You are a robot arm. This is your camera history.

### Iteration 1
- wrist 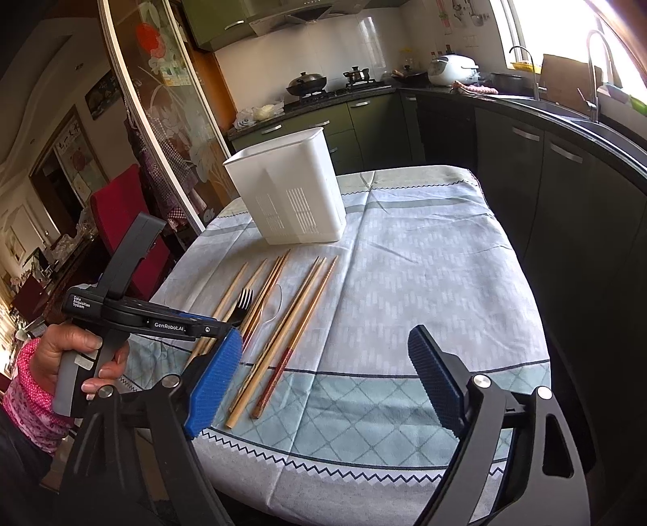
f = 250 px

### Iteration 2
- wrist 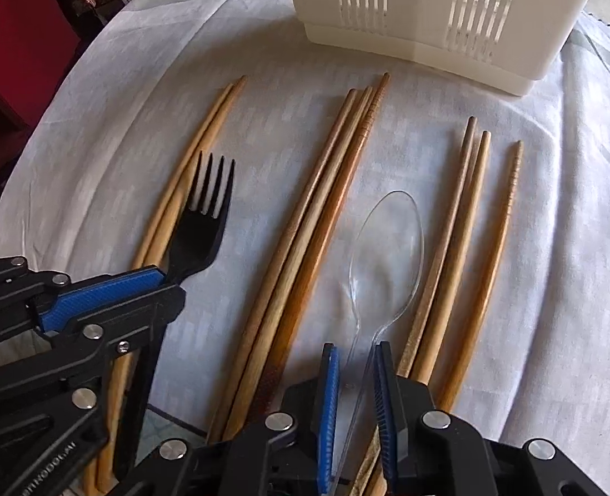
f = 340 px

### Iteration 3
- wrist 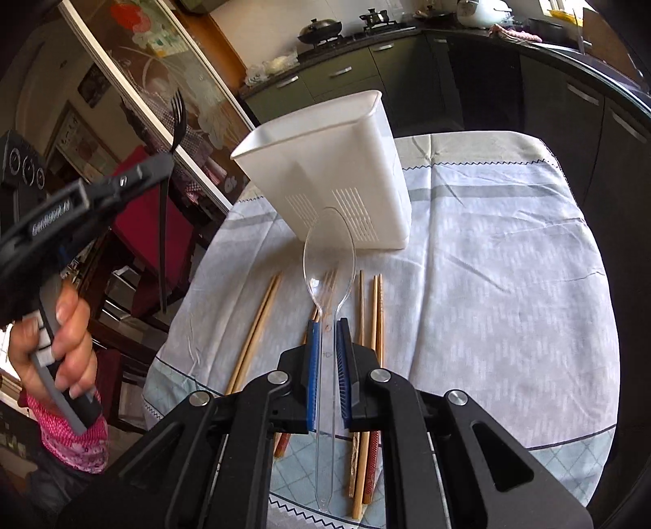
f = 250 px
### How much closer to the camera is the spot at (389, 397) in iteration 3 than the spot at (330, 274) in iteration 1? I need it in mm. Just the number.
245

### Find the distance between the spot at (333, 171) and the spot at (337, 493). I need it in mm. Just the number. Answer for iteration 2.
132

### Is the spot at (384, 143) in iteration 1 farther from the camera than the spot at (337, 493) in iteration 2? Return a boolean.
true

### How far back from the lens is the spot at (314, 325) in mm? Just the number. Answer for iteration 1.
265

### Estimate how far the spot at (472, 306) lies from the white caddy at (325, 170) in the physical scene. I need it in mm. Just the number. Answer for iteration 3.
174

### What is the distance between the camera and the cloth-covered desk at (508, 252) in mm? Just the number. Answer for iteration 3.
203

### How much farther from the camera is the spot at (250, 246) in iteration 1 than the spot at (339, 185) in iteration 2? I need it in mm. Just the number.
285

